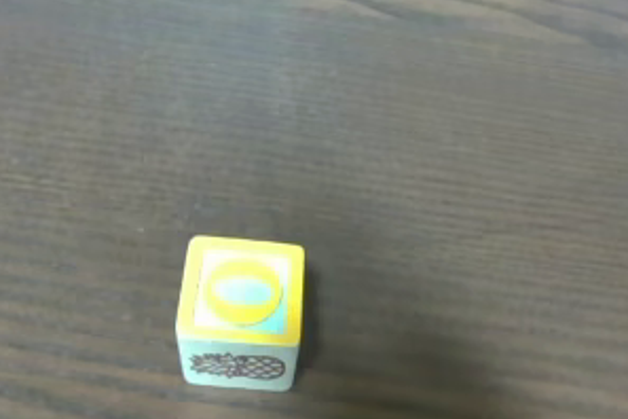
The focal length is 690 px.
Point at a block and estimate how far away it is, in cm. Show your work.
Location: (242, 301)
Endpoints: (233, 385), (246, 239)
Size in pixels = sqrt((246 - 233)**2 + (385 - 239)**2) = 147 px
Physical size ~ 3.9 cm
Depth = focal length * physical size / size in pixels = 690 * 3.9 / 147 = 18.3 cm
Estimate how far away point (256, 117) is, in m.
0.240
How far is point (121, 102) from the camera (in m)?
0.234
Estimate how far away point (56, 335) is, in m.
0.191
